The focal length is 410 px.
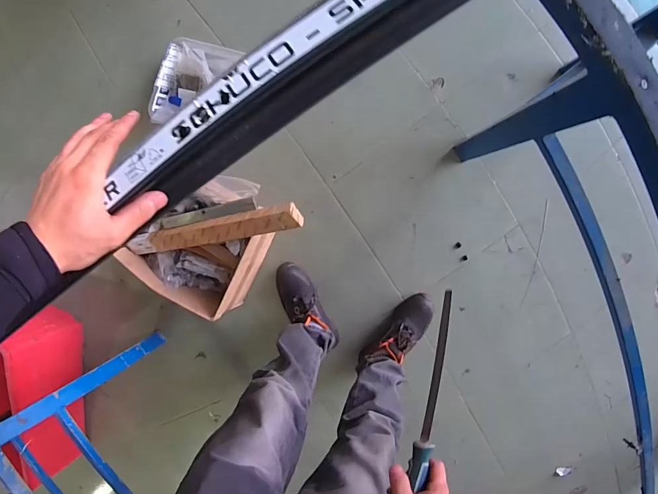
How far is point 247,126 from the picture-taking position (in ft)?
1.116

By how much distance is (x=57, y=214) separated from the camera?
27.9 centimetres

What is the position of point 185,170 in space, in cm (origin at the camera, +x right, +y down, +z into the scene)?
(-12.9, -7.0, 35.1)

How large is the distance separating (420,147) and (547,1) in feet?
2.582

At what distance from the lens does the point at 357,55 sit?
310 mm

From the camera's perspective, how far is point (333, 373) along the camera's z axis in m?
1.282

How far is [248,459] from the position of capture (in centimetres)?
60.2

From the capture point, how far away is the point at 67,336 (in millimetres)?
1312

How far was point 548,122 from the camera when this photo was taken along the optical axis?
494 millimetres

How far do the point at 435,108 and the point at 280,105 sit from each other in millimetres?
861

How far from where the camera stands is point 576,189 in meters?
0.552

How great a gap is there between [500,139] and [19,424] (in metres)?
1.245

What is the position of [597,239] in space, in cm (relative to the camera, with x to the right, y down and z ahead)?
(43.8, 0.1, 55.6)

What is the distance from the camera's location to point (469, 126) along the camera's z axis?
3.482ft

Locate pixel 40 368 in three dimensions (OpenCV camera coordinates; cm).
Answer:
(-98.3, 46.2, 113.4)

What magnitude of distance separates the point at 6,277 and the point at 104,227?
0.316ft
